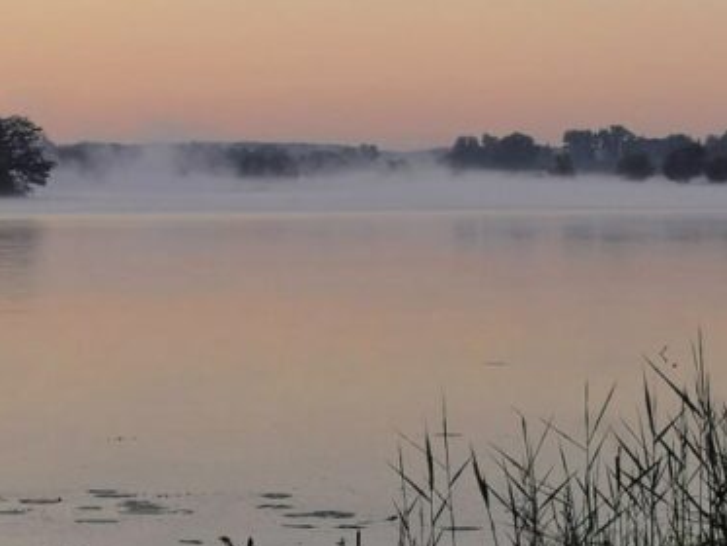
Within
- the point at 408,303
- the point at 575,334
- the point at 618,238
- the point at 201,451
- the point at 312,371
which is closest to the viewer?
the point at 201,451

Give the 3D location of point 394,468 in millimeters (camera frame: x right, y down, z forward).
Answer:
(224, 1414, 13930)

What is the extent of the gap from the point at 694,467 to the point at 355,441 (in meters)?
3.26

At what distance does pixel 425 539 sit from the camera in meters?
12.1

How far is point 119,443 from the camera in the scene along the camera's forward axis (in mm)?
16405

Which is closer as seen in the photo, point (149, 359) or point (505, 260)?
point (149, 359)

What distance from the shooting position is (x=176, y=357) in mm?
23775

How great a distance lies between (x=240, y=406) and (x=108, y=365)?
14.0 feet

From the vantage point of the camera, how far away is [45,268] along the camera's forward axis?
1773 inches

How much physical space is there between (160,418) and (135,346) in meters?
7.31

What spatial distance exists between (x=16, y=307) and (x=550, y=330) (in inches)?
385

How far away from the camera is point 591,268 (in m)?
43.7

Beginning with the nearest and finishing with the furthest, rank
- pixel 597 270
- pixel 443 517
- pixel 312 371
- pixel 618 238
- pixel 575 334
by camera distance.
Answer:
pixel 443 517 < pixel 312 371 < pixel 575 334 < pixel 597 270 < pixel 618 238

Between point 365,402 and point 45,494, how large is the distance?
5882 millimetres

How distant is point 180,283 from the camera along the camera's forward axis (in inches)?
1509

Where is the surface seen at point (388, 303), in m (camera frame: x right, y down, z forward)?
(0.43, 0.51, 32.64)

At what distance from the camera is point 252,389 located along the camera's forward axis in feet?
67.0

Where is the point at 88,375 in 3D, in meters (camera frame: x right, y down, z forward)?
(-3.12, 1.16, 21.76)

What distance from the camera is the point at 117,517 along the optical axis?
1278 centimetres

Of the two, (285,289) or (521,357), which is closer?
(521,357)

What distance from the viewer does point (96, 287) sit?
37.3m

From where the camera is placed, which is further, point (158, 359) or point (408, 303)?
point (408, 303)

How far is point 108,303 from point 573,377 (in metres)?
13.5
